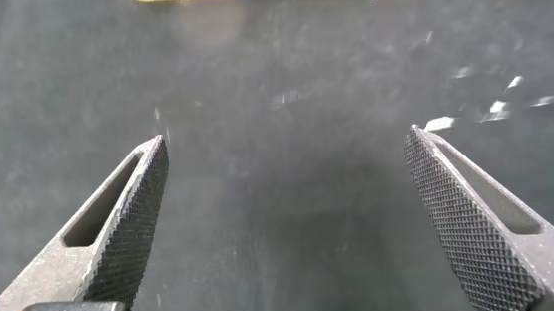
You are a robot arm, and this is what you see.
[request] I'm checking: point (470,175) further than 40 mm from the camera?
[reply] yep
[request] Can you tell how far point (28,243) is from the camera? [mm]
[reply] 250 mm
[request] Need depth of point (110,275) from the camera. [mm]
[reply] 77 mm
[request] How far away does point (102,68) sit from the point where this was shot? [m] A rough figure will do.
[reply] 0.34 m
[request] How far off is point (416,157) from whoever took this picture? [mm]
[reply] 121 mm
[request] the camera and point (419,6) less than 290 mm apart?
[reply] nope
